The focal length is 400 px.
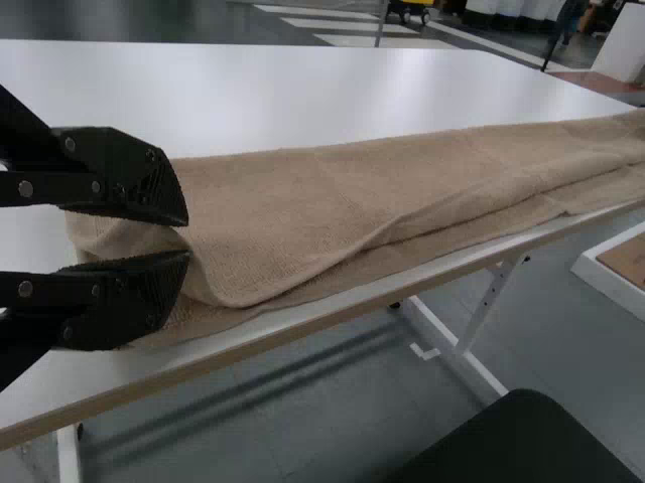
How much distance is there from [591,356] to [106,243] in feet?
5.12

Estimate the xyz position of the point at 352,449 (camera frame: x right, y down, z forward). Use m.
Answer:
(0.075, 0.525, 0.973)

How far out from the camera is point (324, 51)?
746 mm

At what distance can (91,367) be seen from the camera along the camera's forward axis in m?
0.19

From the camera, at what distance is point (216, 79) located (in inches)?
21.22

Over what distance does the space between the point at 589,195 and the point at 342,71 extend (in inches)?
16.64

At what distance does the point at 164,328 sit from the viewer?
21.0 cm

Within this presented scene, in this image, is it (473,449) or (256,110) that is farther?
(473,449)

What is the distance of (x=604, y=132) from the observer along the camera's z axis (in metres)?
0.55

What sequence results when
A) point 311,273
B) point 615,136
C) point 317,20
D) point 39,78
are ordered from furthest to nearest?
1. point 317,20
2. point 615,136
3. point 39,78
4. point 311,273

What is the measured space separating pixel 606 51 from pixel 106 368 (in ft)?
23.86

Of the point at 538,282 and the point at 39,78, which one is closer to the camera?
the point at 39,78

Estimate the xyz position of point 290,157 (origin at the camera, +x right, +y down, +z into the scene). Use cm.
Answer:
(-2.7, -7.0, 34.5)

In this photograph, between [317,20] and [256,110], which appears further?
[317,20]

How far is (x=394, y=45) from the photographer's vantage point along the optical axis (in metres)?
5.18

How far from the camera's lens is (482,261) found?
312mm

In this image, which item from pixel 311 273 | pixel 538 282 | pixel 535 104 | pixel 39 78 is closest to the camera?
pixel 311 273

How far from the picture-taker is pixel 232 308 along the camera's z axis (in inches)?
8.90

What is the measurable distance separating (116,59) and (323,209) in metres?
0.43

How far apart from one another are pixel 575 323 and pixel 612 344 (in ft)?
0.41

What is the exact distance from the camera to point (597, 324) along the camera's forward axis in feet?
4.77

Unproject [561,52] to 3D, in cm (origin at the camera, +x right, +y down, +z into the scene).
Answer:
(405.8, -313.3, 662.0)

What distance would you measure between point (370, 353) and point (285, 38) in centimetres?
431.7
